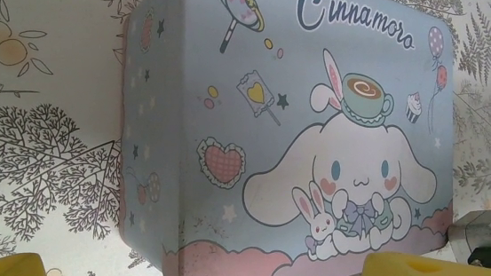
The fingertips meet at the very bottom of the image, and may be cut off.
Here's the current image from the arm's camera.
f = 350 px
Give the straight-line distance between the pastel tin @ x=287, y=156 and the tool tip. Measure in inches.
about 2.1 inches
